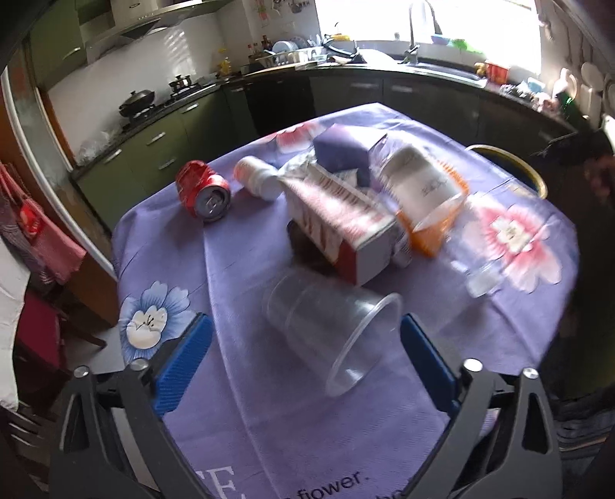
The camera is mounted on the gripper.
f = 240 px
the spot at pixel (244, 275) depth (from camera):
0.245 metres
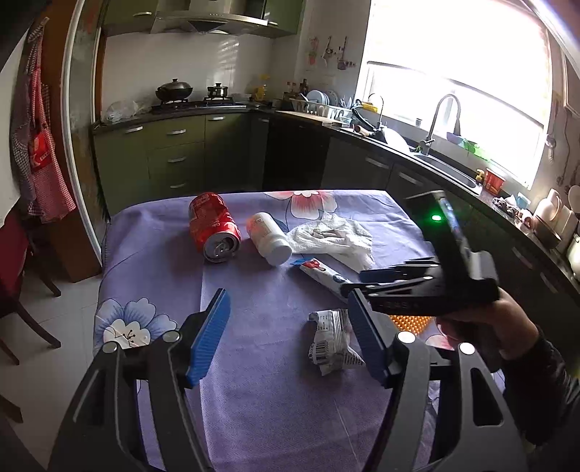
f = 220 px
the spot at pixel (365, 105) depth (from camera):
1.376 metres
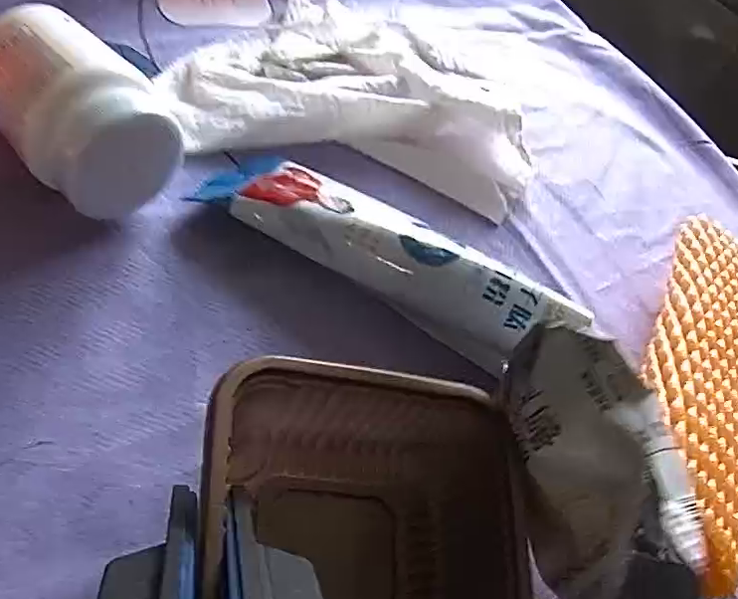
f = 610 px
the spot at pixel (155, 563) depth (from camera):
0.085 metres
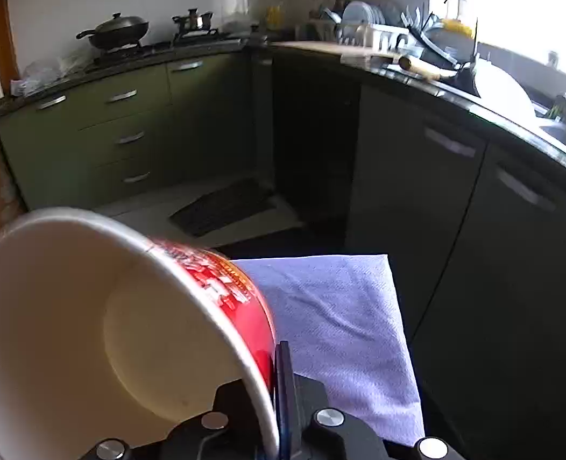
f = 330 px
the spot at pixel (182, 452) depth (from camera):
0.057 metres
